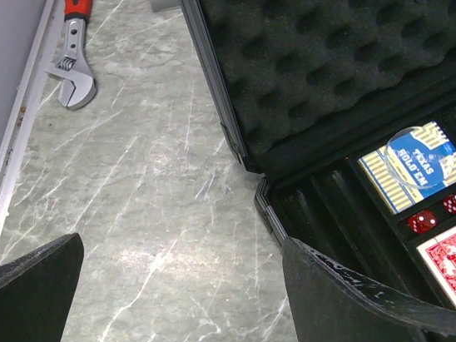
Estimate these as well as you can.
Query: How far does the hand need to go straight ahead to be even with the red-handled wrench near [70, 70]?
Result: 0.322 m
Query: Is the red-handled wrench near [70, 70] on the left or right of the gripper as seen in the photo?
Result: Left
